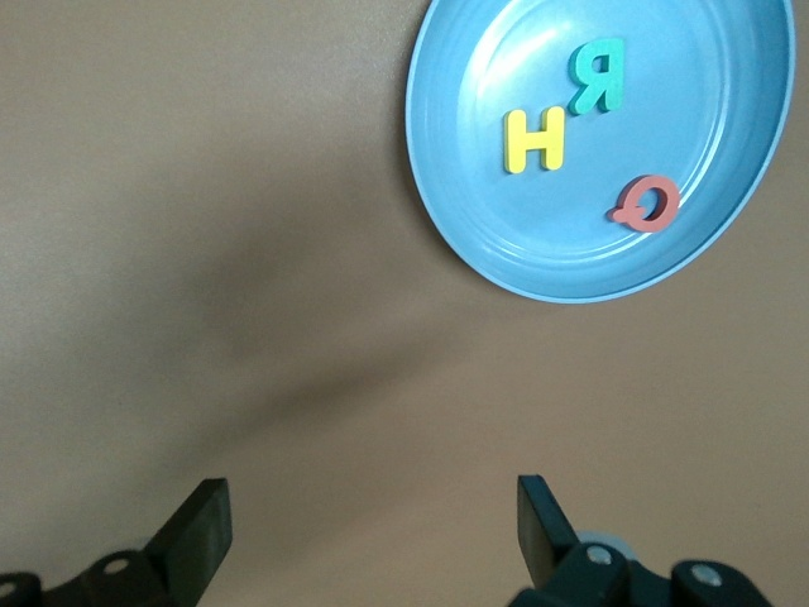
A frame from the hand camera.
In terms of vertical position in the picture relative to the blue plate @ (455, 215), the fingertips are further down.
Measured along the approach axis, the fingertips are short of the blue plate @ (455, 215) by 10.4 centimeters.
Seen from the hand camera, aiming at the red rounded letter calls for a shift up.
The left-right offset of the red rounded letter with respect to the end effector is 15.0 centimeters to the right.
